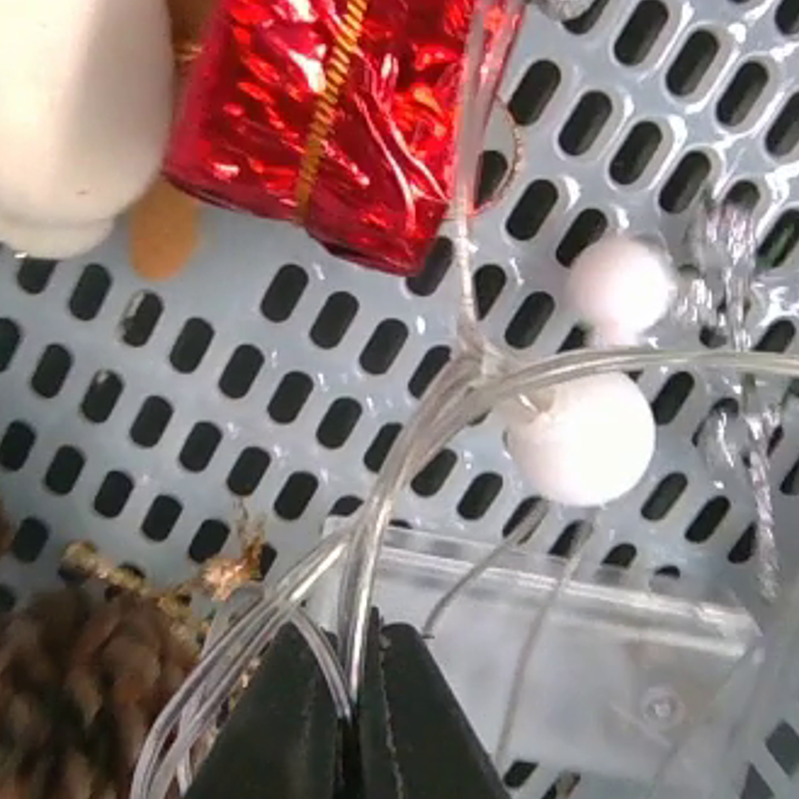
If the robot visits the white bead seen at (581, 450) first and then the red foil gift, which way does it travel between them, left or right?
left
If the aim is to nudge the red foil gift so it ends up further from the white bead seen at (581, 450), should the gripper contact the red foil gift on its left or right side from the camera's perspective?
right
Reading the picture as a north-up map, is the red foil gift further north than the white bead seen at (581, 450)?
yes
